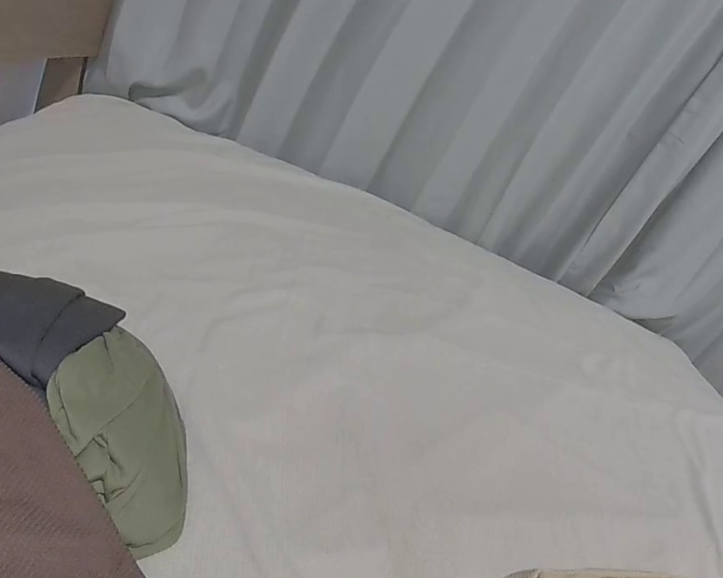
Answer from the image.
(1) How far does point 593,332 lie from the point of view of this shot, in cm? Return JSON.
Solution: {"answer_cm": 94.9}
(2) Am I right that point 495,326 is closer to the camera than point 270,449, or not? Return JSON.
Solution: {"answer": false}
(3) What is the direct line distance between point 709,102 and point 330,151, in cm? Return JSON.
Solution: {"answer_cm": 102.5}
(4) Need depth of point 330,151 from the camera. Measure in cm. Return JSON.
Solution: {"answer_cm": 115.3}
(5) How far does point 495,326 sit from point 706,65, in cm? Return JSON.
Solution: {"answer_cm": 105.5}
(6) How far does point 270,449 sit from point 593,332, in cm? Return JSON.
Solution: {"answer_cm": 87.7}
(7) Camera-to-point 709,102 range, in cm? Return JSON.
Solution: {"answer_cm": 99.3}
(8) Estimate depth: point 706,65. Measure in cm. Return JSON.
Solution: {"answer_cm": 98.8}
